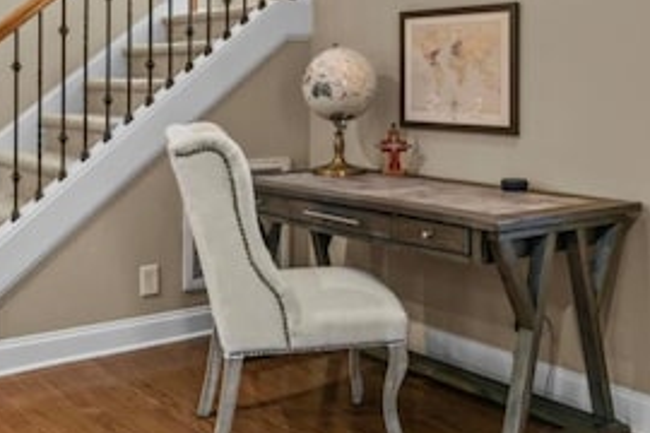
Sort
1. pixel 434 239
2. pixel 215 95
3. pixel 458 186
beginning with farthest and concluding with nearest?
pixel 215 95
pixel 458 186
pixel 434 239

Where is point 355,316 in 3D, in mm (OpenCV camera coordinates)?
(93, 304, 2950)

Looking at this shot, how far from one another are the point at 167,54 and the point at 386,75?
132 centimetres

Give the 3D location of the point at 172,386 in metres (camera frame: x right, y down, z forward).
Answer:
(-0.59, 0.64, 3.66)

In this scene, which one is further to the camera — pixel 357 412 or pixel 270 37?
pixel 270 37

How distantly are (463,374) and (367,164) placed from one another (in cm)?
108

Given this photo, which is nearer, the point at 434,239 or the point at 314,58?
the point at 434,239

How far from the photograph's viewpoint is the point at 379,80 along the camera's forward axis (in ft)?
13.3

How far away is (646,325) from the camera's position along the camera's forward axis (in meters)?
3.13

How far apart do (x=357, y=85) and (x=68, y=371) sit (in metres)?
1.64

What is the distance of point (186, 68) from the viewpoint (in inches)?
165

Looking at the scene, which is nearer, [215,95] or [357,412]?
[357,412]

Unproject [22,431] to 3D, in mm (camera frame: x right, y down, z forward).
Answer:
(-1011, 712, 3202)

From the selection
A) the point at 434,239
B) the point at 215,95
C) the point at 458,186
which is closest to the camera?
the point at 434,239

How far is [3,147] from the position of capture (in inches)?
195

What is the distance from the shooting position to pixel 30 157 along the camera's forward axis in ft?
15.0

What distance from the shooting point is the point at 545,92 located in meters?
3.34

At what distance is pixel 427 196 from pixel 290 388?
0.99 meters

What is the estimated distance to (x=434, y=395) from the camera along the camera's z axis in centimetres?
361

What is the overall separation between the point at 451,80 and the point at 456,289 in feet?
2.76

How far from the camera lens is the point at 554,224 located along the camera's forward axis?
113 inches

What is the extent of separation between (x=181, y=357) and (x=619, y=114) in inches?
81.1

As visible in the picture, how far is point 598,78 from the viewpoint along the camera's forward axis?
3.15m
